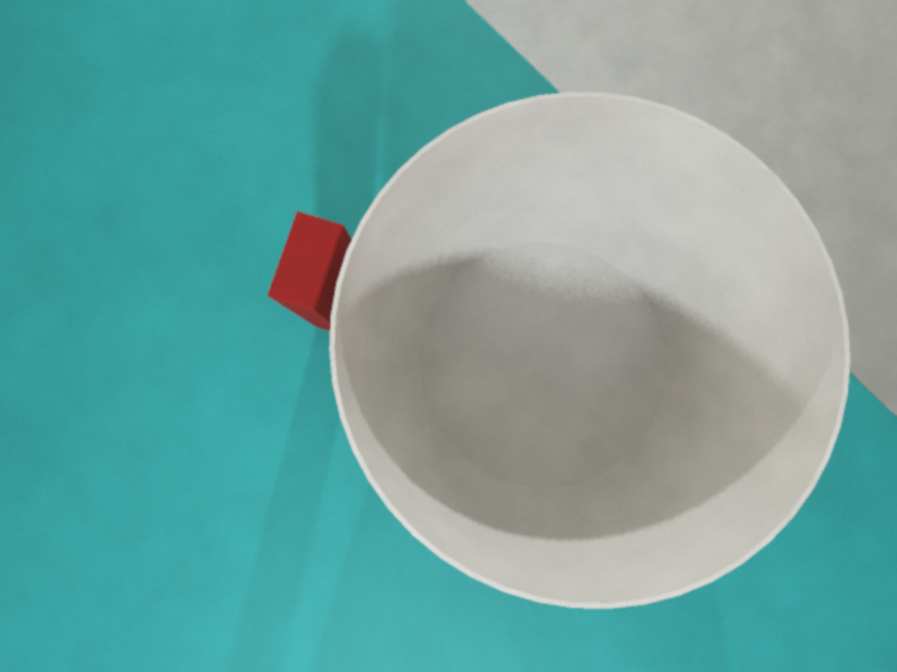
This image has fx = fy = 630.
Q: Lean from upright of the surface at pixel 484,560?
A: approx. 5°
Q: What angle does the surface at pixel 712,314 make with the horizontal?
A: approx. 73°
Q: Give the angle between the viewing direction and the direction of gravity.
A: approx. 7°
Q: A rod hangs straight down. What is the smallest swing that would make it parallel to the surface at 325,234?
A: approx. 90°
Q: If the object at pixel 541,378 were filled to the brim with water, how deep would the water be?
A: approx. 11cm
